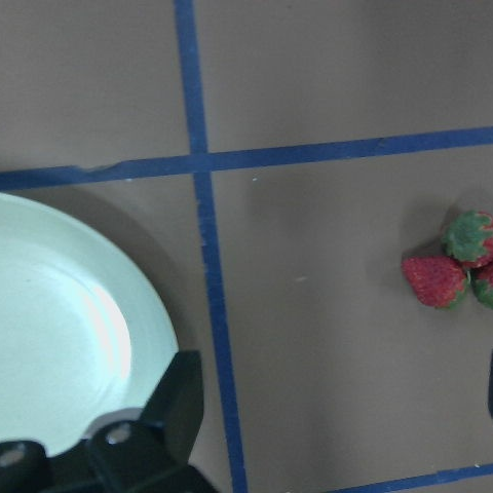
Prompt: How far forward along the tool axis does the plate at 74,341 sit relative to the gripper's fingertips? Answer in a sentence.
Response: The plate at 74,341 lies ahead of the gripper tips, along the gripper axis, by 0.101 m.

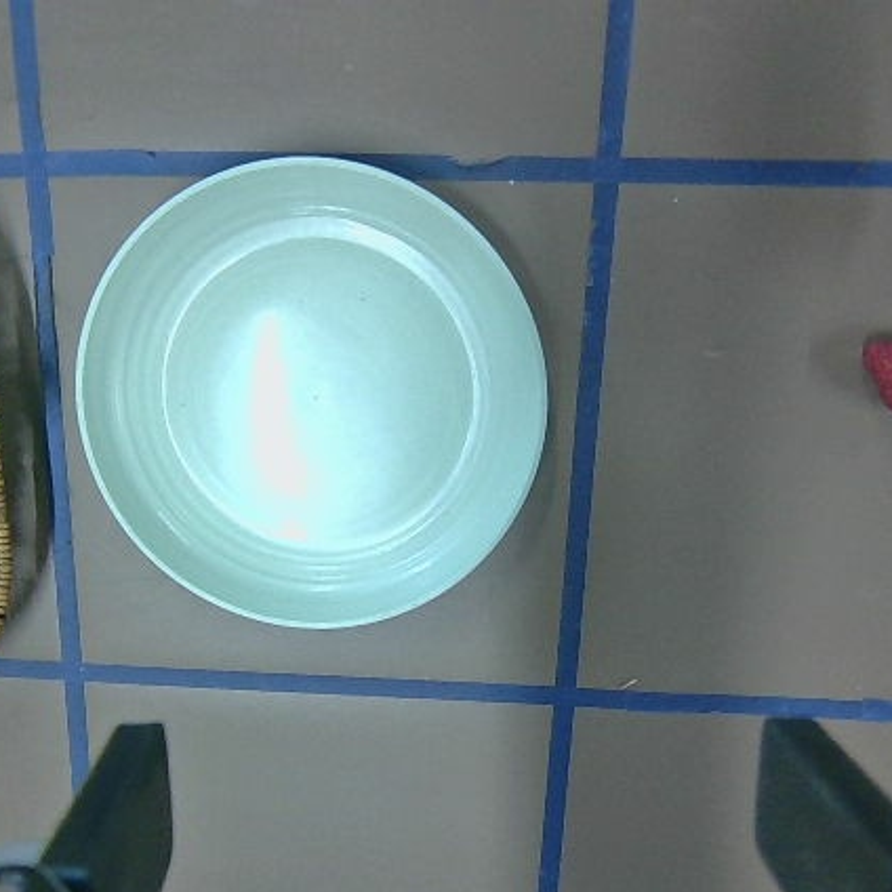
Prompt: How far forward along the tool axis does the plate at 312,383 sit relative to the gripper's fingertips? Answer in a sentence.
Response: The plate at 312,383 lies ahead of the gripper tips, along the gripper axis, by 0.278 m.

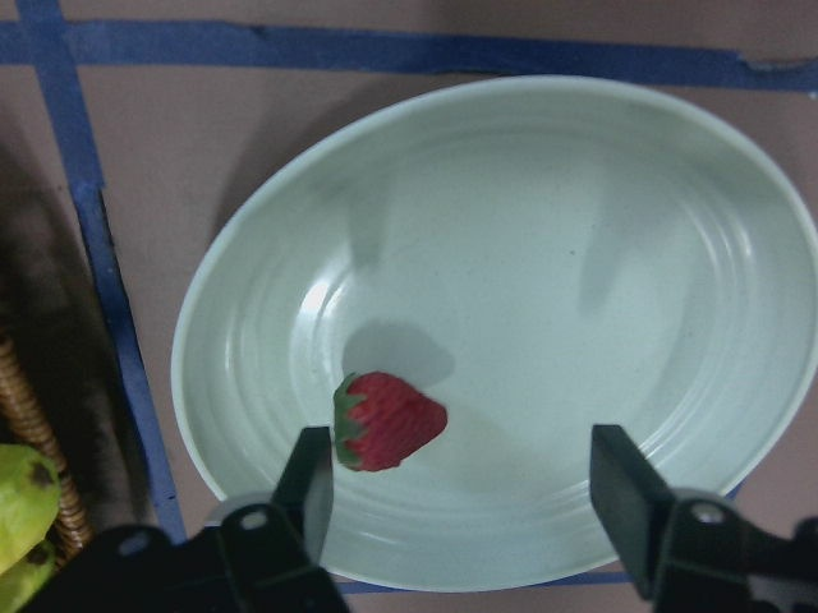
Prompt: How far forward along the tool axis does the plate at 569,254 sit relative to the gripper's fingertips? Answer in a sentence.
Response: The plate at 569,254 lies ahead of the gripper tips, along the gripper axis, by 0.031 m.

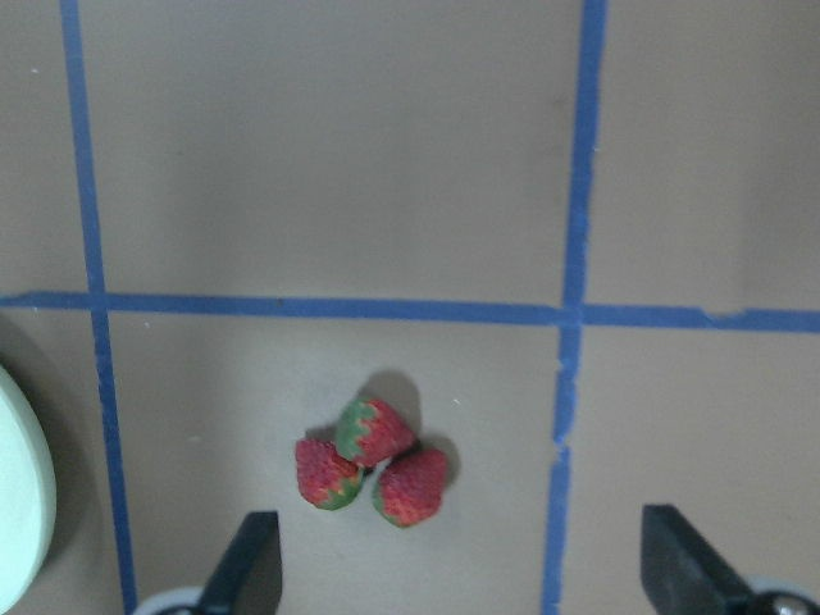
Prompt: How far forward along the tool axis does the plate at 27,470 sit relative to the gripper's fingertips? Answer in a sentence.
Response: The plate at 27,470 lies ahead of the gripper tips, along the gripper axis, by 0.160 m.

